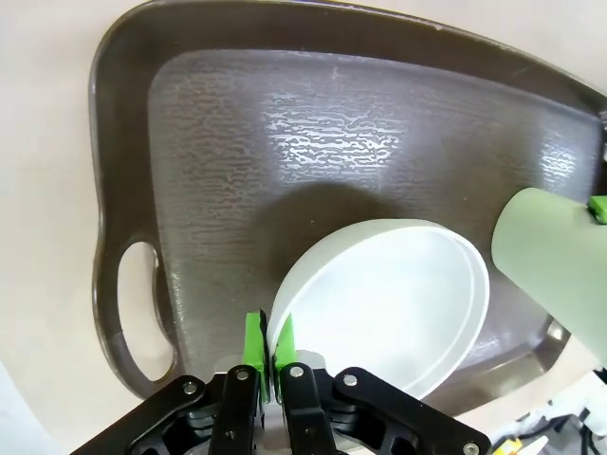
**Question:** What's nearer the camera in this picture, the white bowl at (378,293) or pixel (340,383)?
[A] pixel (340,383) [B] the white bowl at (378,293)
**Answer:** A

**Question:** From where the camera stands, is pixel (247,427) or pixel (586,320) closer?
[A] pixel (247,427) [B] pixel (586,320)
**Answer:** A

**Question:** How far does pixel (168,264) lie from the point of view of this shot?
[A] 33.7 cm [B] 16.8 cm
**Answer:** B

